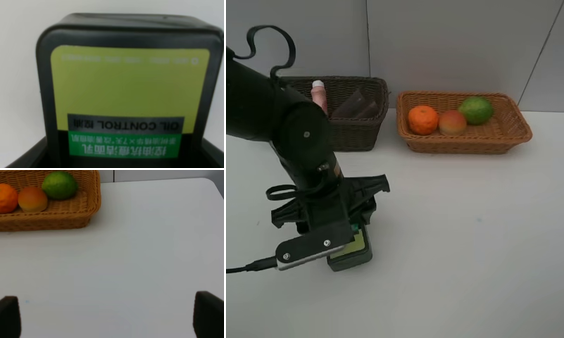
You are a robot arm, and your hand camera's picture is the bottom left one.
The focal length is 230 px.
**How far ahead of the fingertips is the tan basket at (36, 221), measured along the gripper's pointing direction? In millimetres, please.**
387

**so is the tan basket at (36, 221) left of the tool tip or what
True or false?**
true

